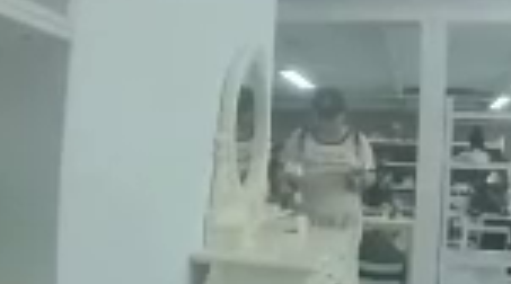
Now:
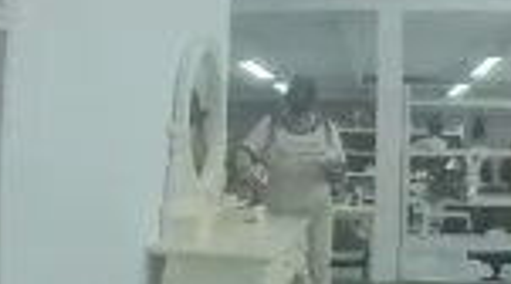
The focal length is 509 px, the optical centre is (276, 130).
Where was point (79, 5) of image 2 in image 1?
[133, 14]
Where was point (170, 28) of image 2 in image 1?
[218, 38]
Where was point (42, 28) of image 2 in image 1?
[97, 37]
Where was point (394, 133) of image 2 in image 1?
[435, 145]
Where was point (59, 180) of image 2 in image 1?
[110, 187]
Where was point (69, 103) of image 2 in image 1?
[121, 110]
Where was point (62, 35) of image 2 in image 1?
[116, 44]
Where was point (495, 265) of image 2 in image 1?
out of view
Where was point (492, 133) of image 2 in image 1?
out of view
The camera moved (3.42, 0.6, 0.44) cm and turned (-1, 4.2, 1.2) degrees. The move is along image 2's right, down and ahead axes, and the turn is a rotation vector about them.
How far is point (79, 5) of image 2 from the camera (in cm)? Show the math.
In image 1: (133, 14)
Lens distortion: too large to triangulate
Depth ≈ 123.6 cm
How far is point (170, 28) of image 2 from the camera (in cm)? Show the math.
In image 1: (218, 38)
Lens distortion: small
With the camera's turn undone = (218, 38) rotated by (1, -4.2, -1.2) degrees = (178, 29)
Shift in x = 178 - 170 = 8 px, too small to triangulate
Depth ≈ 198.4 cm
